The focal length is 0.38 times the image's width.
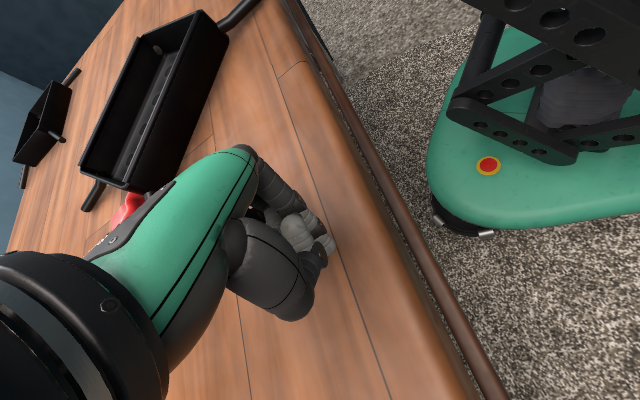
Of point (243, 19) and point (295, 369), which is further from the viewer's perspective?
point (243, 19)

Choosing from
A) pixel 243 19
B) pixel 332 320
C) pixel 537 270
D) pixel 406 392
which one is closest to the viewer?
pixel 406 392

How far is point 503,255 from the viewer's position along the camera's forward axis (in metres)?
0.744

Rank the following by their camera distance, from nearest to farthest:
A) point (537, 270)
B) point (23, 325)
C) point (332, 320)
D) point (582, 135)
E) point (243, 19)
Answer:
1. point (23, 325)
2. point (332, 320)
3. point (243, 19)
4. point (582, 135)
5. point (537, 270)

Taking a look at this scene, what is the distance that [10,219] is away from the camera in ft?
3.839

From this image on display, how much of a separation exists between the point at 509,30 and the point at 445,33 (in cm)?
45.3

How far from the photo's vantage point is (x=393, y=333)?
0.162 metres

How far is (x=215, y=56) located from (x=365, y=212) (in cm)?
32.5

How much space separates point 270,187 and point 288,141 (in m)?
0.123

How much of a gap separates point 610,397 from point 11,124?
8.308 ft

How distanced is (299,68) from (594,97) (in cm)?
46.1

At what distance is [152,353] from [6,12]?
6.946ft

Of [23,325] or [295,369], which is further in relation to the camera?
[295,369]

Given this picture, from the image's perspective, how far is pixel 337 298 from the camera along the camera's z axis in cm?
18.7

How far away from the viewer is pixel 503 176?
22.60 inches

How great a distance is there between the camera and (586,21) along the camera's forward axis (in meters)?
0.251

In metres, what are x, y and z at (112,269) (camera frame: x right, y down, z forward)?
(-0.055, 0.019, 0.069)

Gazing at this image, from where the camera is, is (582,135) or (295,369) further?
(582,135)

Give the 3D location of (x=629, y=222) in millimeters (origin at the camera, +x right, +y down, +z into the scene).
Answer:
(763, 55, 636)

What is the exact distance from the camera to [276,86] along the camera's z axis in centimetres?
29.5

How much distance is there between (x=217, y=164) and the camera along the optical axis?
0.367ft

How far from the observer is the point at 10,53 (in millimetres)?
1380

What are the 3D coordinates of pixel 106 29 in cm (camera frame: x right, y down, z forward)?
(-69.4, -55.4, 83.9)
